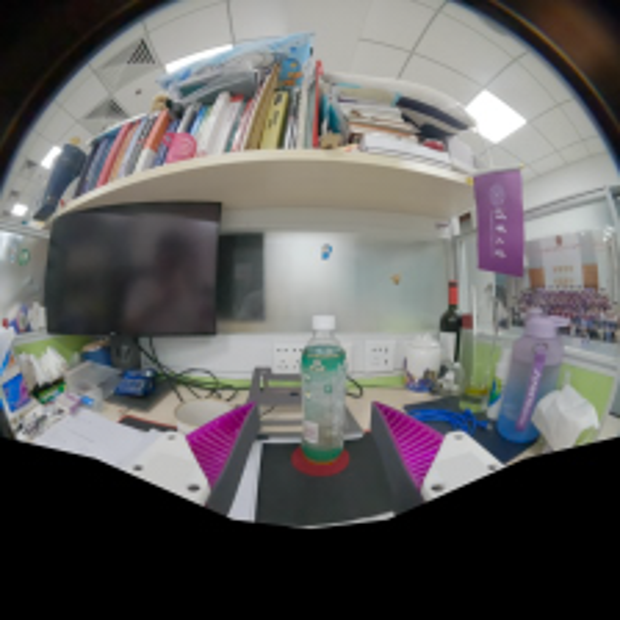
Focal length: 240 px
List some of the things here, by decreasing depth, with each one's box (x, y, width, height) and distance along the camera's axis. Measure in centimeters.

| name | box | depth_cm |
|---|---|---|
| dark wine bottle | [440, 280, 22, 83] | 55.2 |
| book | [260, 91, 28, 58] | 39.1 |
| book | [136, 108, 36, 64] | 37.7 |
| blue cable | [410, 410, 80, 25] | 35.4 |
| book | [197, 91, 33, 67] | 35.2 |
| red round coaster | [291, 446, 58, 30] | 31.0 |
| purple pennant flag | [473, 169, 50, 108] | 29.9 |
| green plastic bottle | [302, 316, 44, 149] | 28.3 |

